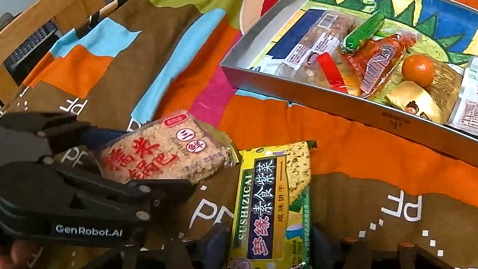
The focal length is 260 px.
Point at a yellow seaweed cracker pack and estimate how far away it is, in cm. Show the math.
Pixel: (270, 236)
Opposite edges: (234, 219), (310, 219)
Size in the image = 310 - 234 = 76 px
True size: about 4.4 cm
Distance = focal length * true size / size in the image = 260 * 4.4 / 76 = 15.1 cm
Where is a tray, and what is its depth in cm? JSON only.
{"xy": [295, 94], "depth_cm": 23.6}
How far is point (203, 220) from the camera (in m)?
0.172
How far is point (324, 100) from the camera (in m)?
0.221
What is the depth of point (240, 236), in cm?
14.2
